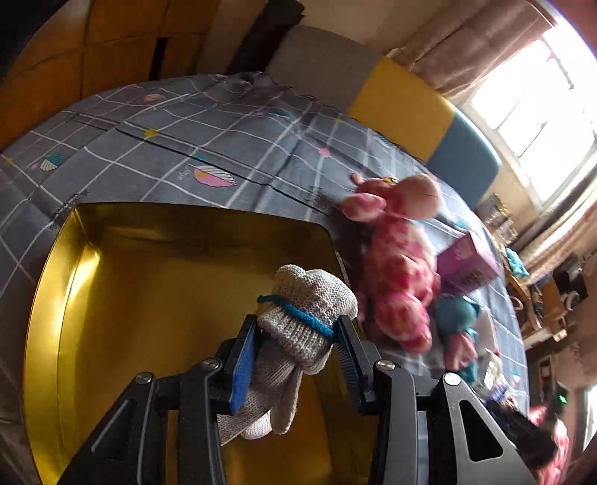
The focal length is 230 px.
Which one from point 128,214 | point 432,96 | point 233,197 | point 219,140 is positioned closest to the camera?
point 128,214

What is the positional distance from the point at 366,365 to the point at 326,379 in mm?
138

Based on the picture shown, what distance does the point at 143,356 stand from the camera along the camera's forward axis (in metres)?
0.150

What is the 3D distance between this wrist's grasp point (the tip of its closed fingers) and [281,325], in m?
0.023

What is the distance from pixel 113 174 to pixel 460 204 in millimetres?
938

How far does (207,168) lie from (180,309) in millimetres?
217

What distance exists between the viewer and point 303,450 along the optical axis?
15.2 cm

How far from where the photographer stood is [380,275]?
0.793ft

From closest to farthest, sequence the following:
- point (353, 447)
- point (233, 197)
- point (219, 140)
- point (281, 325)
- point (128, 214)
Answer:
1. point (281, 325)
2. point (353, 447)
3. point (128, 214)
4. point (233, 197)
5. point (219, 140)

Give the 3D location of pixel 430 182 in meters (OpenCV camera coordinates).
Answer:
(0.196, -0.114, 0.282)

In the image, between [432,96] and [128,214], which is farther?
[432,96]

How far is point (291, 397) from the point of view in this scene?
0.349 feet

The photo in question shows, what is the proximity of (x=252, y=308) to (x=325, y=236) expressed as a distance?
10.4 centimetres

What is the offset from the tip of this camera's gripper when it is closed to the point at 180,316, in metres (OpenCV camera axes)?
(-0.104, 0.015, 0.053)

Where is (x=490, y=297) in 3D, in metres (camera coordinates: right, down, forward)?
(0.565, 0.108, 0.483)

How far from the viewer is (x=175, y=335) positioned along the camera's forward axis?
0.172 m

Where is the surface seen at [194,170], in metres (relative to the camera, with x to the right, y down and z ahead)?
(-0.148, -0.131, 0.291)

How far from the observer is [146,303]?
6.92 inches

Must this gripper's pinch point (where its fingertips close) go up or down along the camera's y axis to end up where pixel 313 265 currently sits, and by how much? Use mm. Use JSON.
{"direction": "up", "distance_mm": 29}

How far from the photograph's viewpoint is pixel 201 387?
0.208 ft

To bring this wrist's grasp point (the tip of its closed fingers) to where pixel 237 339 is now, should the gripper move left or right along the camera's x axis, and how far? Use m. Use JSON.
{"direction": "left", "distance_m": 0.025}

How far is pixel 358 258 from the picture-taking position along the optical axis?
32.0cm

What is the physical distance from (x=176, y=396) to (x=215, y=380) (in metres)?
0.017

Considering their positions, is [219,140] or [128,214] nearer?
[128,214]

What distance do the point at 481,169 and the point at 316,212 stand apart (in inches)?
37.71

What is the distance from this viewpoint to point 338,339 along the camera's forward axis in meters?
0.105

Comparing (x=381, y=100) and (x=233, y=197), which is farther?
(x=381, y=100)
